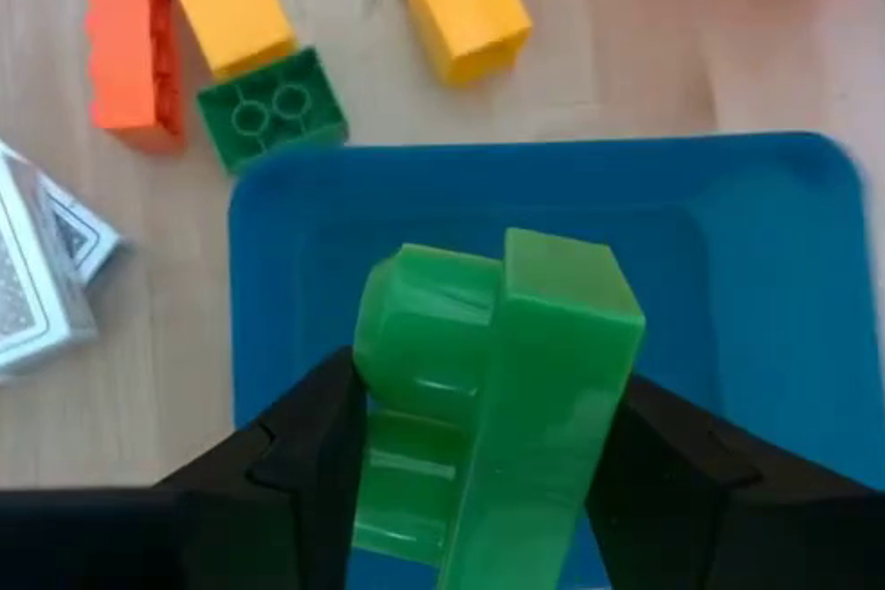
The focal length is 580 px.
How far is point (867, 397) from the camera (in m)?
0.166
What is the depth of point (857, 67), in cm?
24.2
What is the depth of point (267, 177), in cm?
16.5
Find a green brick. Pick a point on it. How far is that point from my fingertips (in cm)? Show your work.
Where the fingertips would meet: at (460, 368), depth ≈ 10.9 cm
Green brick: at (271, 110), depth ≈ 21.0 cm
Forward = object depth − fingertip depth = 21.0 − 10.9 = 10.1 cm
Right of the fingertips ≈ -5.8 cm
Down from the fingertips ≈ -7.6 cm
Distance = √(forward² + right² + down²) = √(10.1² + (-5.8)² + (-7.6)²) = 13.9 cm
